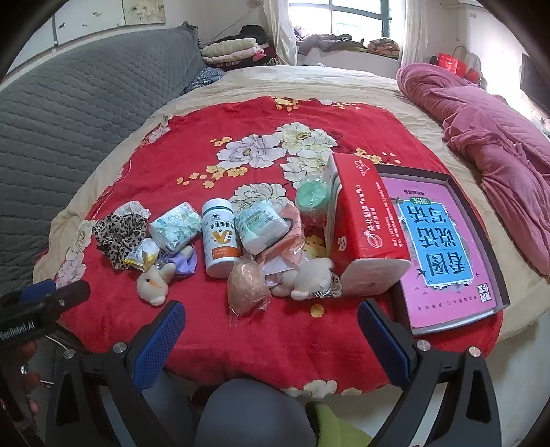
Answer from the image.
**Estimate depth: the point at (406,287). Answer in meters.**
The point at (406,287) appears at a camera distance of 0.23 m.

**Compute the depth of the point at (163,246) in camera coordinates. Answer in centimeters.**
Relative to the camera, the point at (163,246) sits at a depth of 26 cm.

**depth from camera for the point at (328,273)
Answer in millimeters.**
Looking through the camera, the point at (328,273) is about 211 mm away.

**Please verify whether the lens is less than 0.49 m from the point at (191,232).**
Yes.

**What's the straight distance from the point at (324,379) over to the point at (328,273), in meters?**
Measured point to point, the point at (324,379) and the point at (328,273) are 0.12 m apart.

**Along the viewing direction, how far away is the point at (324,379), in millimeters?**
Along the camera's viewing axis, the point at (324,379) is 196 mm out.

